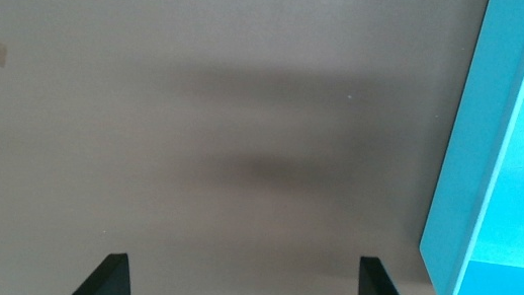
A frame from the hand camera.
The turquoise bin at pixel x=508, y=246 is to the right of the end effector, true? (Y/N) Y
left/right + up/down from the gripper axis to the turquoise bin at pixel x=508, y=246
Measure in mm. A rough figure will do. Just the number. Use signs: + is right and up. 268, -103
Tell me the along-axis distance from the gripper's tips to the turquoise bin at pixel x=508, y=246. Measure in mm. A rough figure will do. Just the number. 245
